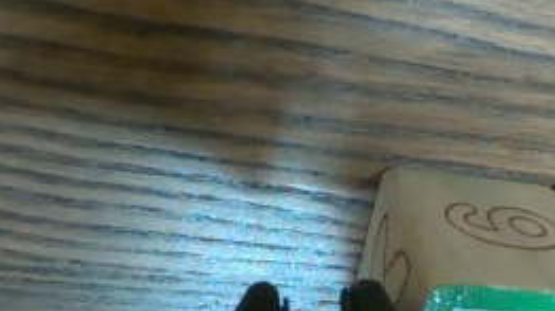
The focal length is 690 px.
(1) Camera-to-pixel <217, 104> range?
a: 19 cm
b: 61 cm
c: 34 cm
d: 11 cm
Solution: d
(2) Distance of pixel <212, 144> from the lens?
a: 46 cm
b: 11 cm
c: 22 cm
Solution: b
(3) Between pixel <469, 293> and pixel <384, 259>, which is at greater depth?
a: pixel <469, 293>
b: pixel <384, 259>
Solution: b
(4) camera to pixel <3, 121> distance pls
a: 20 cm
b: 11 cm
Solution: b
(5) Along the viewing direction, how far away is pixel <380, 278>?
a: 45 cm
b: 28 cm
c: 11 cm
d: 17 cm
Solution: c
